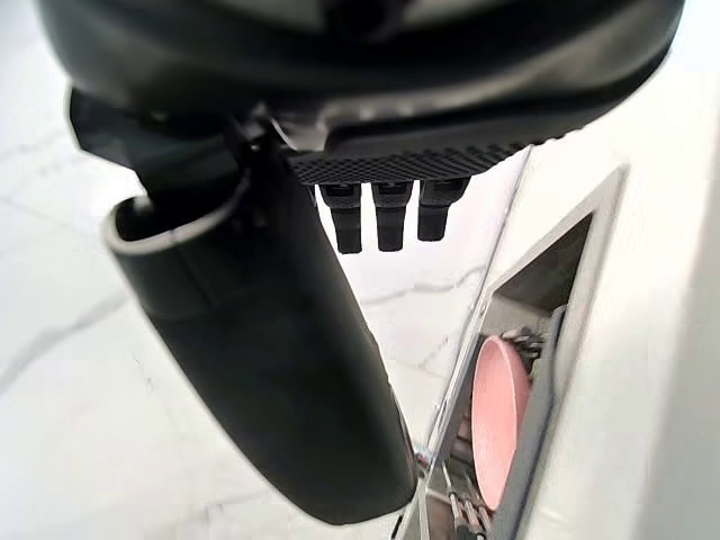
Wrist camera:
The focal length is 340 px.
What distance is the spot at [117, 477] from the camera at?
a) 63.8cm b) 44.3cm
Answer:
a
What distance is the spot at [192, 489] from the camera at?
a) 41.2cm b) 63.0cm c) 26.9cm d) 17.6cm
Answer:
b
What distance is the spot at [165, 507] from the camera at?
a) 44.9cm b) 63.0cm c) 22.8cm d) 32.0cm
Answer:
b
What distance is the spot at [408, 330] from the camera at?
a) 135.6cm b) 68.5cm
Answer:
b
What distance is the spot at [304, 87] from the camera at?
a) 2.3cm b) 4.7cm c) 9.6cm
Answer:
b
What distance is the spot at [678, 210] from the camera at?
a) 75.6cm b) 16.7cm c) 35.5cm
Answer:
b
